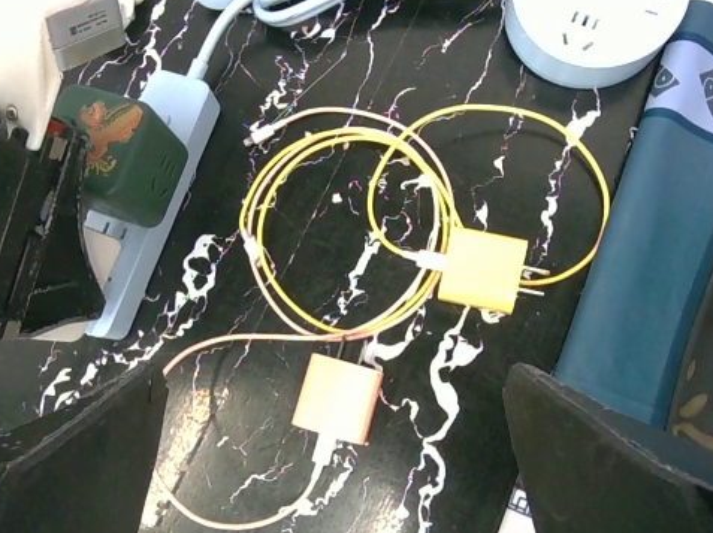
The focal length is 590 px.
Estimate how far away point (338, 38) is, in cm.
39.3
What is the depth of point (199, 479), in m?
0.352
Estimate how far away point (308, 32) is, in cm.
39.7
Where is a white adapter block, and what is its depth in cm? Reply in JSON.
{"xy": [595, 2], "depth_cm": 33.8}
